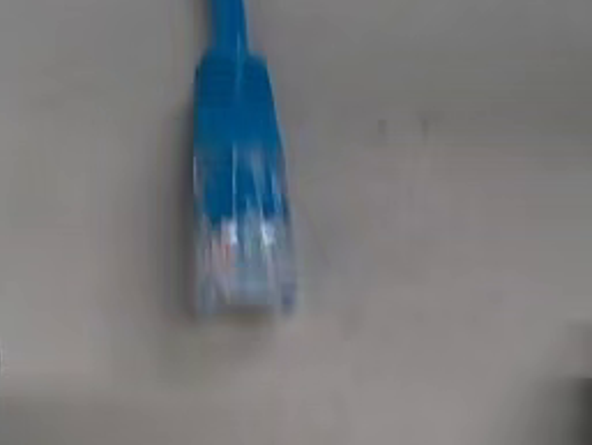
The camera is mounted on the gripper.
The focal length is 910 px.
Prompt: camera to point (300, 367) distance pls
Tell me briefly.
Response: The depth is 10.6 cm.

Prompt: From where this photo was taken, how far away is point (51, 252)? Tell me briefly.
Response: The camera is 11.2 cm from point (51, 252).

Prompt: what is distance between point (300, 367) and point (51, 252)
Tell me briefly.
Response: Roughly 3.4 cm.

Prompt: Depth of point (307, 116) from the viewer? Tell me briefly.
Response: That's 12.5 cm.

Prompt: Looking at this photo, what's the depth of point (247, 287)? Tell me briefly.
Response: About 10.4 cm.

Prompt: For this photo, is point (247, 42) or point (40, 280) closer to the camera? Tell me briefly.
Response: Pretty sure it's point (40, 280).

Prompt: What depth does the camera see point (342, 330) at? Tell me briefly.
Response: 10.9 cm from the camera.

